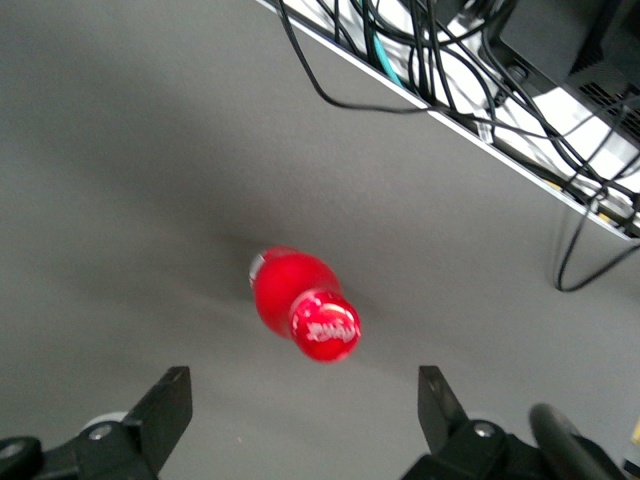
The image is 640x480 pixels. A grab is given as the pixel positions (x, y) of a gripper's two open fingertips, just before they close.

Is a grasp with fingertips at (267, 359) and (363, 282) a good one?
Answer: Yes

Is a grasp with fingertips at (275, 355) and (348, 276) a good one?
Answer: Yes

